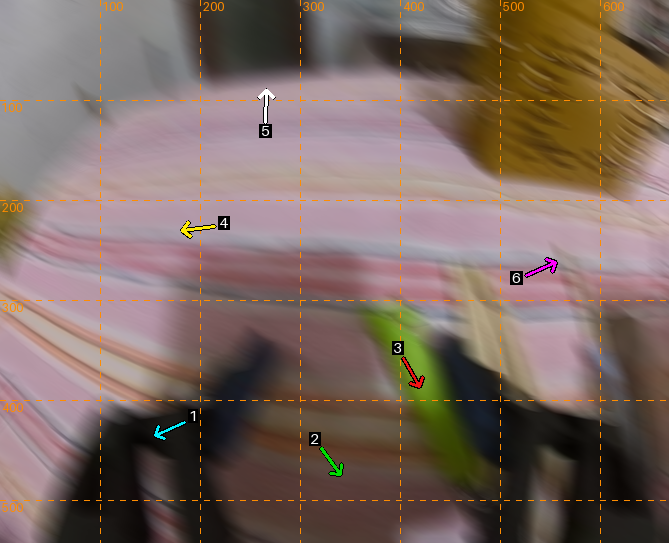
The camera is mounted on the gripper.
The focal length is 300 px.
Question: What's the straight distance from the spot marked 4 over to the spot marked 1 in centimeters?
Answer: 13.0 cm

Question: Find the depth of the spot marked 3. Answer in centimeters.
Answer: 10.3 cm

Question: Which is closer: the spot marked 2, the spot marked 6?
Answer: the spot marked 2

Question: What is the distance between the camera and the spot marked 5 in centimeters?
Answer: 27.3 cm

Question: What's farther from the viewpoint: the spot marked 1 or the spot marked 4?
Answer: the spot marked 4

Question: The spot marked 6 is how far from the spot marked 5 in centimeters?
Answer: 30.9 cm

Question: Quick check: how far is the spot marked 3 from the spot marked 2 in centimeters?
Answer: 4.5 cm

